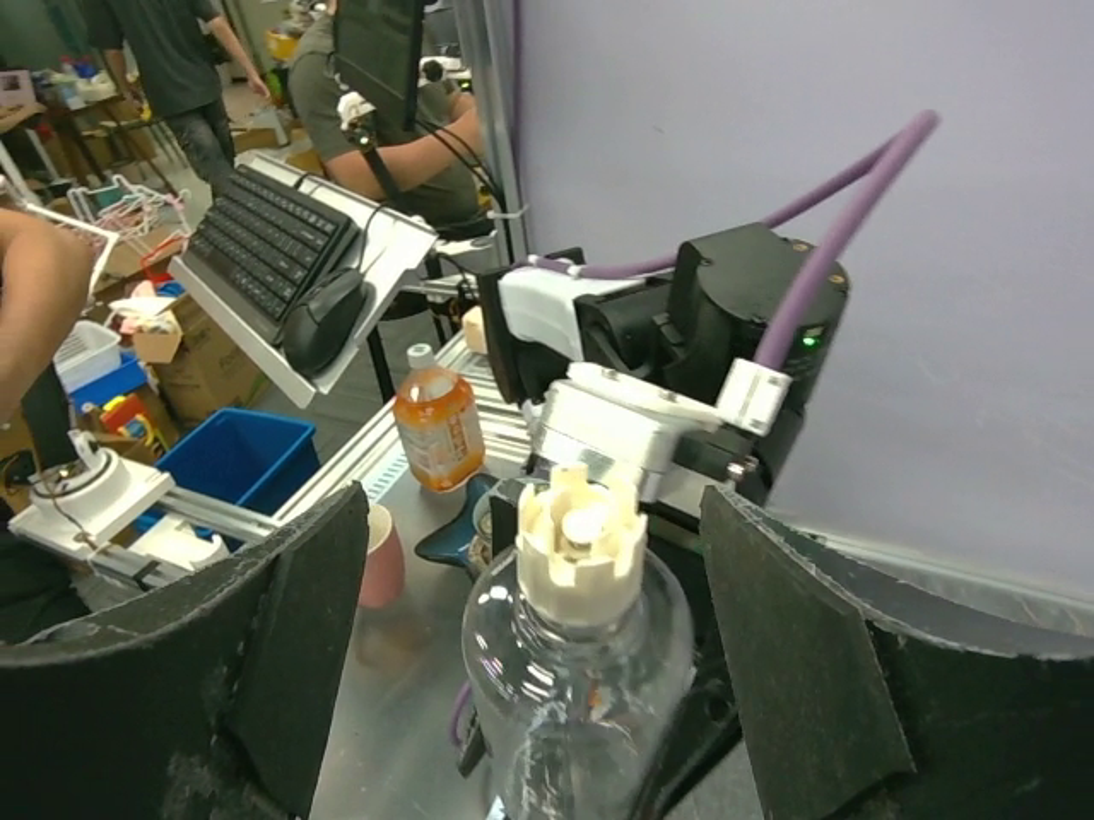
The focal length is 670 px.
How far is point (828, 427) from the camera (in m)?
0.755
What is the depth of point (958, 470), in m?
0.713
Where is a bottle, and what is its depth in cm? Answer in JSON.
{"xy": [578, 639], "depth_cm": 16.3}
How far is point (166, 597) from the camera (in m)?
0.088
